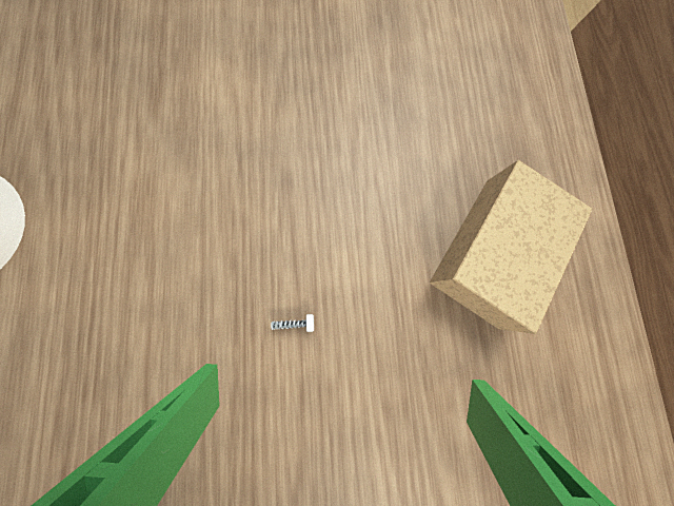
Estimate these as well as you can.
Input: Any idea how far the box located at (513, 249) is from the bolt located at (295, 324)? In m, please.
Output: 0.157
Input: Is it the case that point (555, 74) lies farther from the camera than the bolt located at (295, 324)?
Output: yes
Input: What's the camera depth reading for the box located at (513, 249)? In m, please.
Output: 0.184
